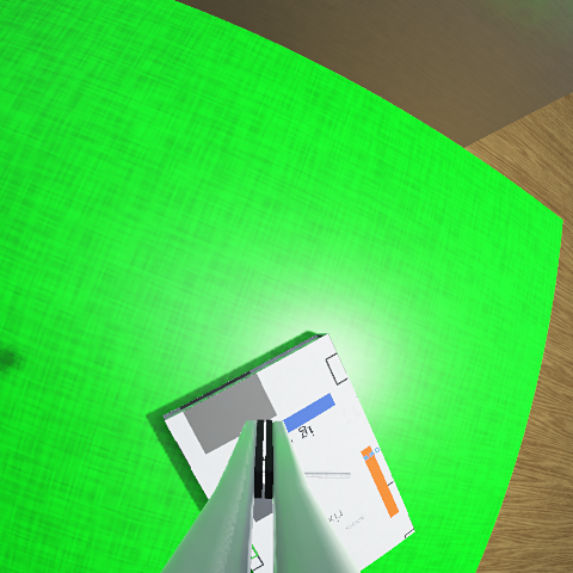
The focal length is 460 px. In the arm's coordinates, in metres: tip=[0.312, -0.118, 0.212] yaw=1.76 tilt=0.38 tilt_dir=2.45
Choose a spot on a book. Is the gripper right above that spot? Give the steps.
Book: at (318, 441)
Where the gripper would land: (196, 382)
Offset right in the picture ≈ 0.080 m
Offset up in the picture ≈ -0.039 m
Picture right, in the arm's axes = (cos(yaw), sin(yaw)) = (cos(1.76), sin(1.76)) = (-0.188, 0.982)
Picture up, in the arm's axes = (-sin(yaw), cos(yaw)) = (-0.982, -0.188)
Move = offset right × picture right + offset up × picture up = 0.080 × (-0.188, 0.982) + (-0.039) × (-0.982, -0.188) = (0.023, 0.086) m
New position = tip + move = (0.312, -0.118) + (0.023, 0.086) = (0.335, -0.032) m
Length of the move = √(0.023² + 0.086²) = 0.089 m
Lined up (within 0.02 m)? 0.089 ≥ 0.02, so no
